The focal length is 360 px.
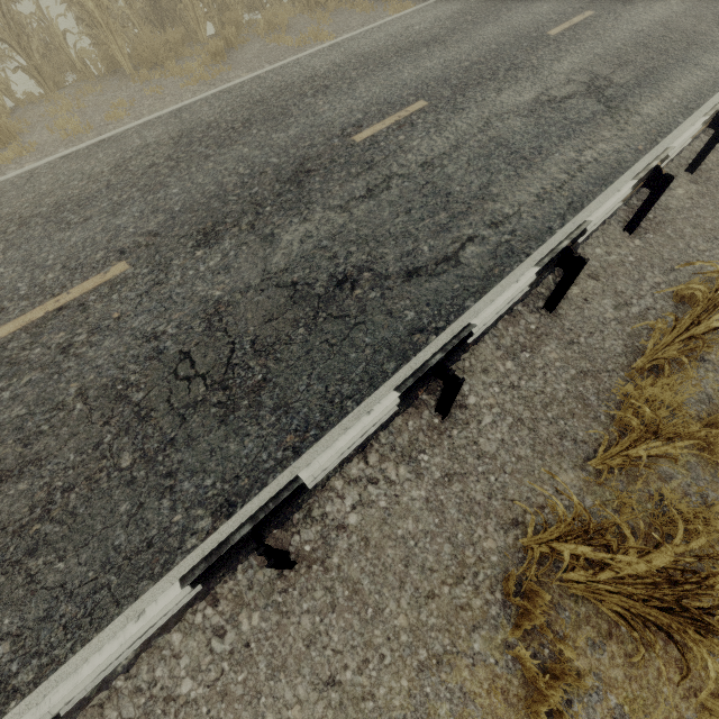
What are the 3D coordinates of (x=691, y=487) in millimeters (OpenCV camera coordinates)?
(3162, 1214, 3424)

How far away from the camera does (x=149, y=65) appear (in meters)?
8.29

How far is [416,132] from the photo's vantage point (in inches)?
242

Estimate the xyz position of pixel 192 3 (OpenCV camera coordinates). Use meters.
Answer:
(-3.92, -8.36, 8.45)

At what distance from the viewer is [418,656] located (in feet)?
9.35

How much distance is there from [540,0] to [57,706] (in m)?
14.5

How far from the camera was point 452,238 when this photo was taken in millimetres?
4902

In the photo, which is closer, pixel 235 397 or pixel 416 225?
pixel 235 397

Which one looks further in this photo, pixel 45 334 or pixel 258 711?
pixel 45 334

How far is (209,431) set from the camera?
3.62 m

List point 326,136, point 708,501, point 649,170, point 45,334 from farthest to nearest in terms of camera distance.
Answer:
point 326,136
point 649,170
point 45,334
point 708,501

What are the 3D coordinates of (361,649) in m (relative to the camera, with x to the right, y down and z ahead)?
(0.01, 2.33, 2.88)

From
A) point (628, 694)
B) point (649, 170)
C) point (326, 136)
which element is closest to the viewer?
point (628, 694)

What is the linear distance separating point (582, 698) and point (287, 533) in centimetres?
259

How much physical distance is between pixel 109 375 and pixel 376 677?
3838 mm

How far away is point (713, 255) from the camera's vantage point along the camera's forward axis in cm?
490

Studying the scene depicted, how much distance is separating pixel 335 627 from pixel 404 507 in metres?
1.12

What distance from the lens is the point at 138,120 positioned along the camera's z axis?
689 centimetres

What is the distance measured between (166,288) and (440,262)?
3513mm

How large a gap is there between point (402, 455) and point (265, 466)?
135 centimetres

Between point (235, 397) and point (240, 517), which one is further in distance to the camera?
point (235, 397)

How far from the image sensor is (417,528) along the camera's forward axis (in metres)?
3.31

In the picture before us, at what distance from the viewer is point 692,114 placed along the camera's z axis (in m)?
6.39
